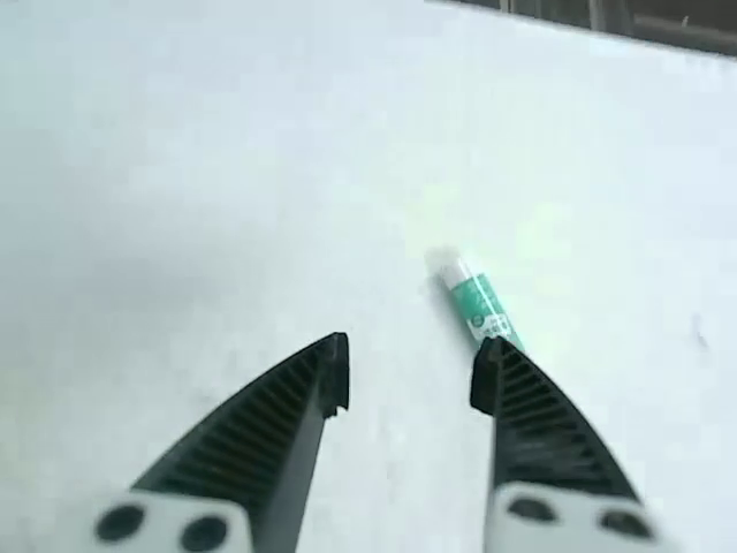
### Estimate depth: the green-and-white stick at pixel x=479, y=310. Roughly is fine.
268 millimetres

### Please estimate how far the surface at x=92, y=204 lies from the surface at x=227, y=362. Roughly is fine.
109 millimetres

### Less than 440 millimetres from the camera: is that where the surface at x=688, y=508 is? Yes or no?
Yes

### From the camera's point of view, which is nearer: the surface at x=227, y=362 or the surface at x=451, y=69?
The surface at x=227, y=362

